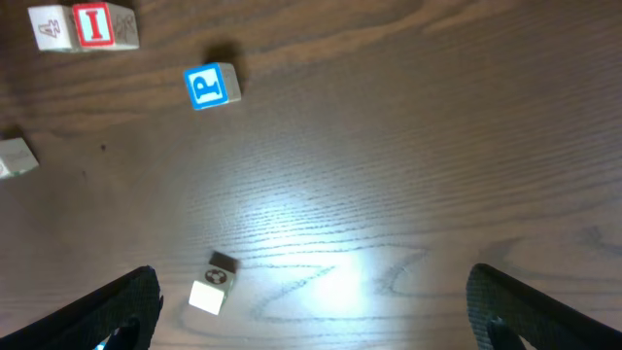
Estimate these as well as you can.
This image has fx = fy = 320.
Give me the in-plane correction for aiming the gripper at the cube at (212, 86). (Unit: metres) Positive means right and down. (-0.073, -0.033)
tcp to the cube at (212, 86) along the approach axis, how far
(Unit: metres) 0.169
